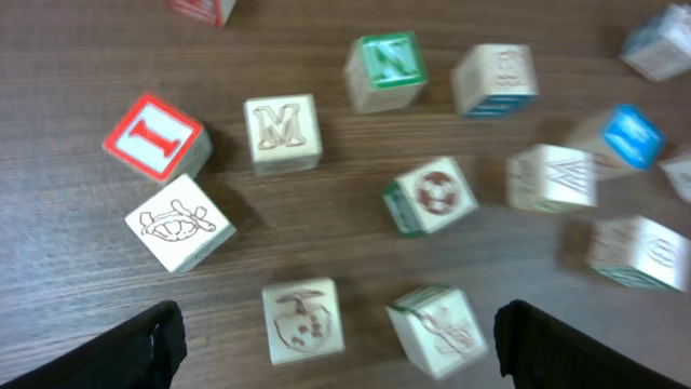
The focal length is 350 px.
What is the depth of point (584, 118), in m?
0.236
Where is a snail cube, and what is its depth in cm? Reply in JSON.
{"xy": [428, 196], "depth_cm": 16.8}
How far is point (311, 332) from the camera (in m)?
0.146
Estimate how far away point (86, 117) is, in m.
0.174
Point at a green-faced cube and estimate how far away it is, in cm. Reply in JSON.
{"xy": [384, 70], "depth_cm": 17.8}
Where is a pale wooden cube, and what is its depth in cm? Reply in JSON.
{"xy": [639, 250], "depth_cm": 18.7}
